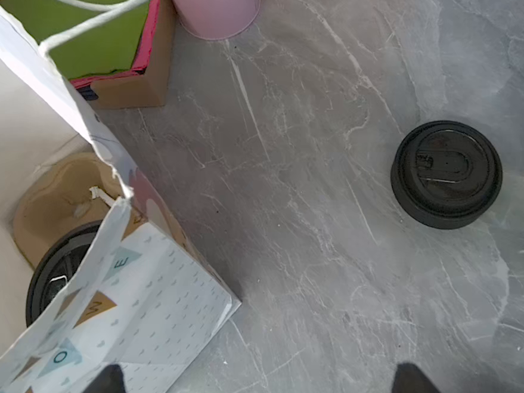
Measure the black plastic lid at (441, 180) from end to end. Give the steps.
Real size ~ 9.0 cm
Opposite edges: (420, 221), (471, 127)
Size in the image = sqrt((471 - 420)**2 + (221 - 127)**2) = 107 px
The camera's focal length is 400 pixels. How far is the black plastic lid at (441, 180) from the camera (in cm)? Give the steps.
Distance from the camera = focal length * real size / size in the image = 400 * 9.0 / 107 = 33.6 cm
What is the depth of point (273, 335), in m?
0.353
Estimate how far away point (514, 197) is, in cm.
37.2
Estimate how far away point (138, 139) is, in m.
0.448
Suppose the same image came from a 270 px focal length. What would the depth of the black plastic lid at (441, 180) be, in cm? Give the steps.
Distance from the camera = focal length * real size / size in the image = 270 * 9.0 / 107 = 22.7 cm
